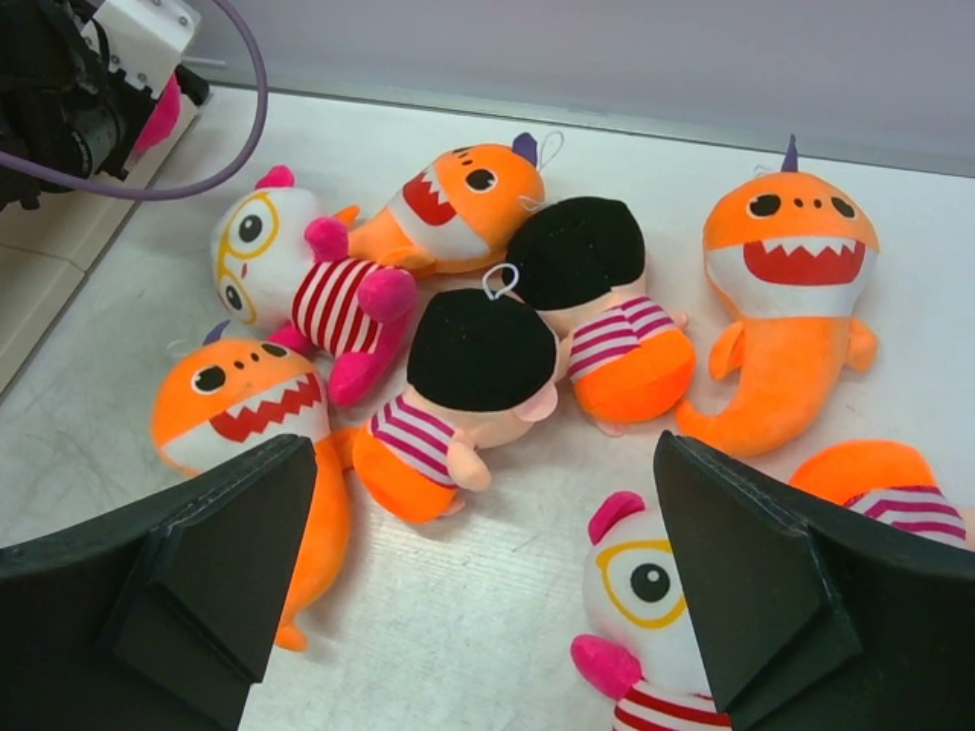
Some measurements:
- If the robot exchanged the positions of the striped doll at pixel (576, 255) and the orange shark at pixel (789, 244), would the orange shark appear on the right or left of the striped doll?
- Left.
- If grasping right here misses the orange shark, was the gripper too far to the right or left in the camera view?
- Left.
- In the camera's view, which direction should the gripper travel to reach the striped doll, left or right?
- Right.
